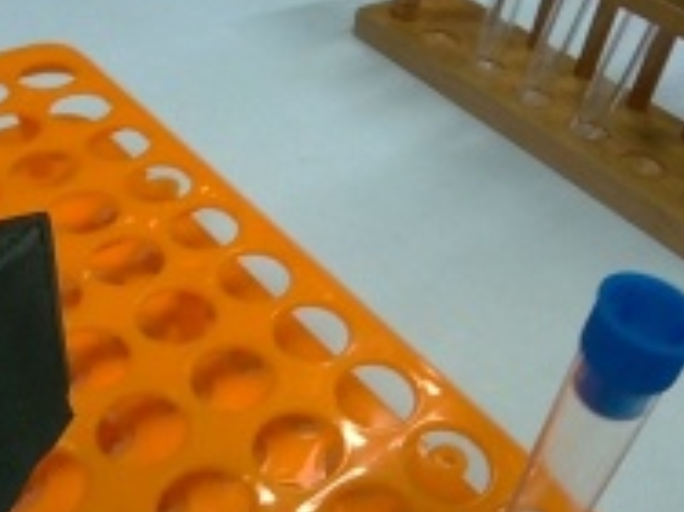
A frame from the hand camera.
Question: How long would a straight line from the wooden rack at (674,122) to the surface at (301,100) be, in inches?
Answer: 6.7 inches

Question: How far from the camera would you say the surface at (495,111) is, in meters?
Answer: 0.352 meters

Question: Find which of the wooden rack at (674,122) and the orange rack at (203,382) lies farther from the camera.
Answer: the wooden rack

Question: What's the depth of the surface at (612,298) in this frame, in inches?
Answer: 4.7 inches

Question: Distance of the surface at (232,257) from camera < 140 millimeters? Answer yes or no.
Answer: no

